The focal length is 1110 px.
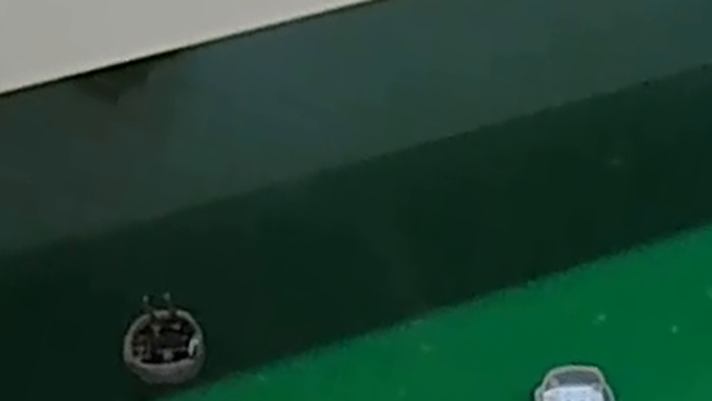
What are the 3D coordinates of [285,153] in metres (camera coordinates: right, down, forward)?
(-0.052, -0.035, 0.832)

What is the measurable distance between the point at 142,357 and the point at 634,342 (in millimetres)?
193

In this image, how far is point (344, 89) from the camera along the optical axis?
83.0cm

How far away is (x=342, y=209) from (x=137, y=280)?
0.17m

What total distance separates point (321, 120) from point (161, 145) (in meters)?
0.12

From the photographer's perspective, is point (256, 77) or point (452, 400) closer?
point (452, 400)

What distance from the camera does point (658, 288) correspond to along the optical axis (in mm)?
445

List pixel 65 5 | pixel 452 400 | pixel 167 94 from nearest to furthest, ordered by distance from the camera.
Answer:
pixel 65 5, pixel 452 400, pixel 167 94

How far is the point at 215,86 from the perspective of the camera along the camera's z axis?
31.20 inches

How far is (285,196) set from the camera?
857mm

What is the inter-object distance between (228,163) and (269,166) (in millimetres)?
32

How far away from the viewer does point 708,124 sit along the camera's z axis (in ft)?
3.08

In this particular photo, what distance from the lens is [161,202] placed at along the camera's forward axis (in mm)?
801

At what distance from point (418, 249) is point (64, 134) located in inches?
12.12

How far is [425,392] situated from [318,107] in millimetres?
437

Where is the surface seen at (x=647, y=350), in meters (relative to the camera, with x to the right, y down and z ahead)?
(0.115, 0.059, 0.433)

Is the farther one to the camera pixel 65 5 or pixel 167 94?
pixel 167 94

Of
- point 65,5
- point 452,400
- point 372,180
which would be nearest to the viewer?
point 65,5

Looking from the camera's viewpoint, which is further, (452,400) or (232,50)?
(232,50)

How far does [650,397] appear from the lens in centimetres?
42.9

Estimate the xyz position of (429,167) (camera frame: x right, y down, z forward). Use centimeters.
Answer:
(5.9, -2.6, 89.4)

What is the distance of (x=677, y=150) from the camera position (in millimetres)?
942

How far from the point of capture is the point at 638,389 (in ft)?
1.41
